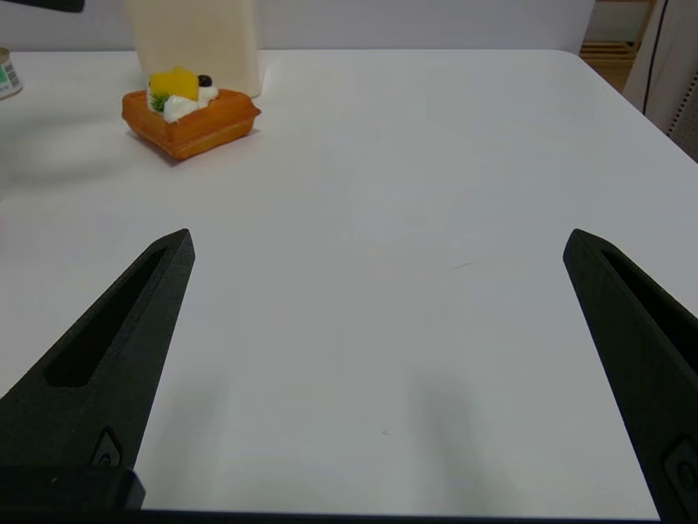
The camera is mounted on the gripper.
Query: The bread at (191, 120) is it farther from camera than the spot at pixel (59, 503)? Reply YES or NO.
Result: YES
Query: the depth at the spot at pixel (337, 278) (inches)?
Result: 11.1 inches
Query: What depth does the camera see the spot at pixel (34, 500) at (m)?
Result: 0.060 meters
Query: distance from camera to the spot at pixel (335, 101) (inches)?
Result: 18.7 inches
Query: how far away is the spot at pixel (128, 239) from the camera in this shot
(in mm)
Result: 306 millimeters
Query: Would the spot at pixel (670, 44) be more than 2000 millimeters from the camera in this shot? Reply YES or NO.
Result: NO
